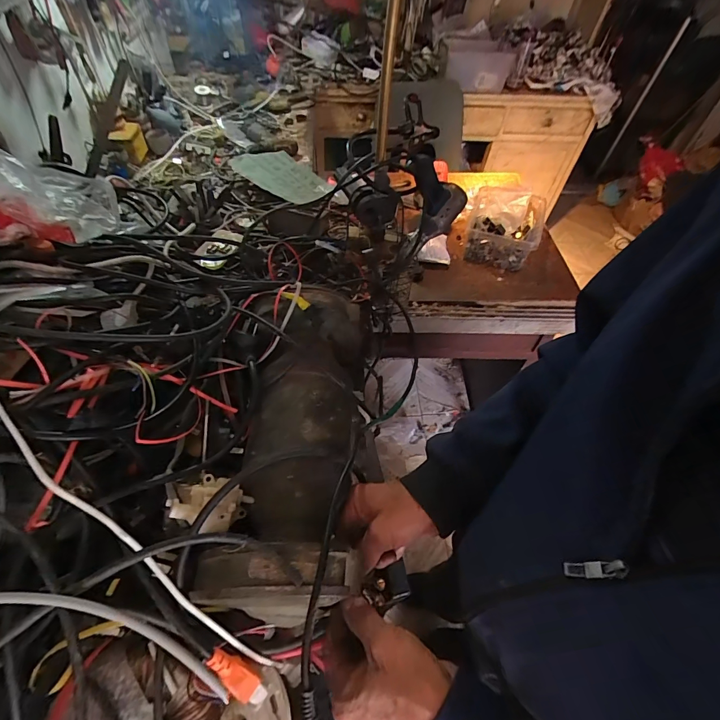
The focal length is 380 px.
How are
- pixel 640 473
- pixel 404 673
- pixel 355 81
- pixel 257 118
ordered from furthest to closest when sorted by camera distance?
1. pixel 355 81
2. pixel 257 118
3. pixel 404 673
4. pixel 640 473

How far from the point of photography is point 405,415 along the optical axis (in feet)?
5.313

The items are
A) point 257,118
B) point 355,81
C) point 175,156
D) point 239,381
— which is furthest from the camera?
point 355,81

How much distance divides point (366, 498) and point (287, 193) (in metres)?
0.921

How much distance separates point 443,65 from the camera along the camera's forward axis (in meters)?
1.830

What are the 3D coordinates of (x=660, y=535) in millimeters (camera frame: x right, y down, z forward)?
(164, 96, 207)

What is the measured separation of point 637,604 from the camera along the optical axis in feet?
0.679

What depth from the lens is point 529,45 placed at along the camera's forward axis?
67.66 inches

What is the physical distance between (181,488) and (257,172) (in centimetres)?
96.8

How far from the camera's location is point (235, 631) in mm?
350

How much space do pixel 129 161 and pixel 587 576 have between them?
141.2 cm

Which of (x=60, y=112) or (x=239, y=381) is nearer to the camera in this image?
(x=239, y=381)

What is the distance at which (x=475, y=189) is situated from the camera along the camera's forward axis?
1.237m

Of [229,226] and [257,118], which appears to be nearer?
[229,226]

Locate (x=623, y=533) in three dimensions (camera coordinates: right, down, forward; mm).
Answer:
(157, 103, 226)

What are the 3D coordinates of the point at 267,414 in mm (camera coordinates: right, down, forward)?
(-106, 62, 433)

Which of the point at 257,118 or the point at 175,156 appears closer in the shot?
the point at 175,156

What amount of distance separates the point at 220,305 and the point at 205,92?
1.792 metres

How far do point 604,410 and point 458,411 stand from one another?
1.425 metres

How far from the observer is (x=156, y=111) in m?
1.333

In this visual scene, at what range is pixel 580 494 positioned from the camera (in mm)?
259

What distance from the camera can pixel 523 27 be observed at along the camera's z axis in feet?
5.656

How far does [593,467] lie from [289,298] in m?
0.371
